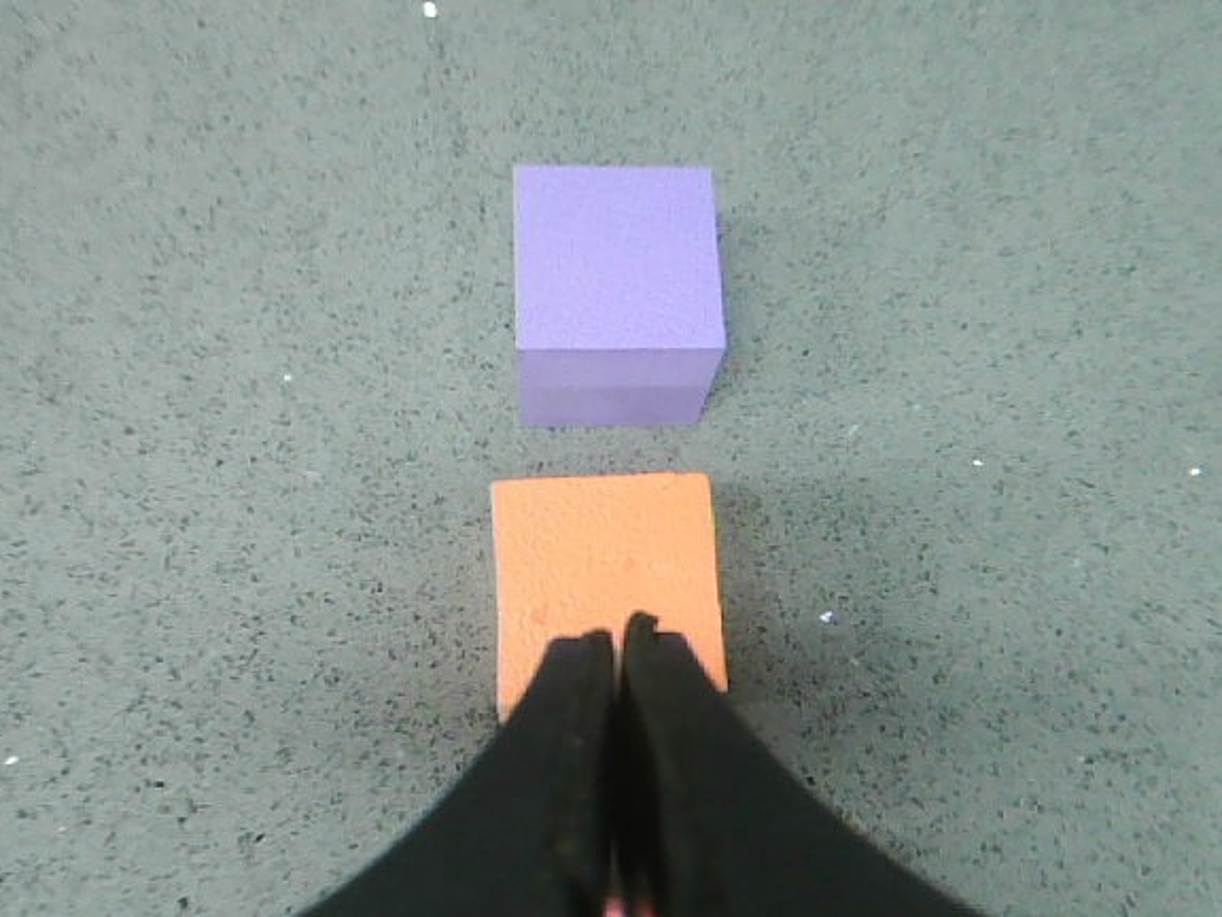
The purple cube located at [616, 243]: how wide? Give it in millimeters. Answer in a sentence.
The purple cube located at [616, 243] is roughly 59mm across.
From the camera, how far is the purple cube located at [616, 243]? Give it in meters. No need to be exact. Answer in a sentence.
The distance between the lens and the purple cube located at [616, 243] is 0.31m.
